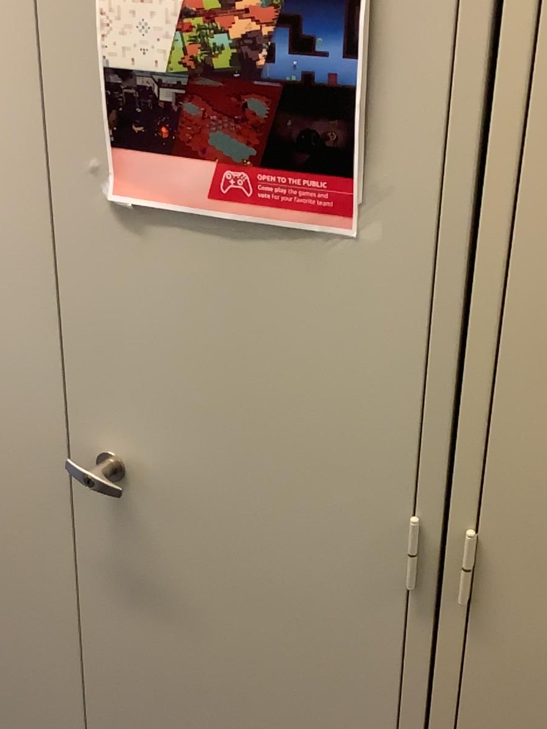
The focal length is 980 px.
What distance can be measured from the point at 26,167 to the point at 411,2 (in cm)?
50

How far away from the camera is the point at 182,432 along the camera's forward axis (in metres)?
1.17

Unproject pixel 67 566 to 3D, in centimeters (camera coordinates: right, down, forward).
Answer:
(-28, 28, 135)

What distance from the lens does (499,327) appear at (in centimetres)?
95

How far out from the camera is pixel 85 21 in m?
1.03

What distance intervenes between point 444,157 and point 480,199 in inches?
2.0

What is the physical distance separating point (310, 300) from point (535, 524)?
0.33m

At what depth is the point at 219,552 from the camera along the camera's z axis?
1211 millimetres

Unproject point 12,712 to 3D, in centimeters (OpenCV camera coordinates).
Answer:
(-40, 53, 152)

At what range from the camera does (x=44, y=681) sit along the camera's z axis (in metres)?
1.46

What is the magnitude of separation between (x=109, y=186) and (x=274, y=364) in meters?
0.27

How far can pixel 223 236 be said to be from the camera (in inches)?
41.3

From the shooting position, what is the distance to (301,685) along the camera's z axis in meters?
1.22

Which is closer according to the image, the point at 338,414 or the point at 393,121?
the point at 393,121

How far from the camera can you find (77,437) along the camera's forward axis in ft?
4.12

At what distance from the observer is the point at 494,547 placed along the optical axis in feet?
3.38

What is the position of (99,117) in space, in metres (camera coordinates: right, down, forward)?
(-0.19, -0.27, 1.07)

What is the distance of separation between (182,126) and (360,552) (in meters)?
0.51

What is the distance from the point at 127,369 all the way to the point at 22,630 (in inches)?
19.6
